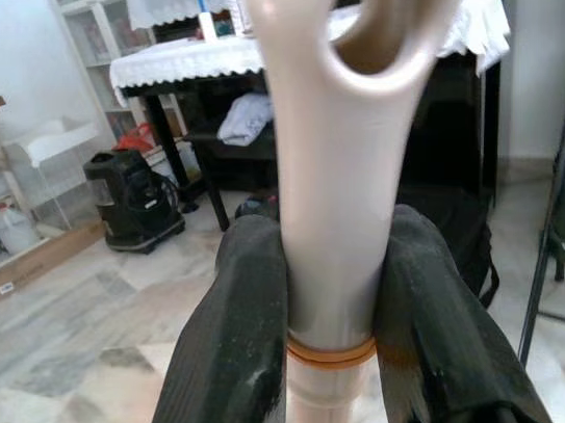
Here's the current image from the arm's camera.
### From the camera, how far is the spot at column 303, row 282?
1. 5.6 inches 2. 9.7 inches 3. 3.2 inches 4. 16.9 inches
3.

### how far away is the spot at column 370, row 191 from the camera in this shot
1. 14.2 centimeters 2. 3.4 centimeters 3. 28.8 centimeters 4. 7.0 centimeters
4.

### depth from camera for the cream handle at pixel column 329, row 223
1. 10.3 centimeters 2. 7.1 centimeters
2.

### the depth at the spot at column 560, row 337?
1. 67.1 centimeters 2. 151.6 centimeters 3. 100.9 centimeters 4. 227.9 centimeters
3.

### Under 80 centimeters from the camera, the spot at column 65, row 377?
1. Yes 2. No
2.

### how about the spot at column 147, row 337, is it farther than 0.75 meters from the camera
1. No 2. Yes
2.

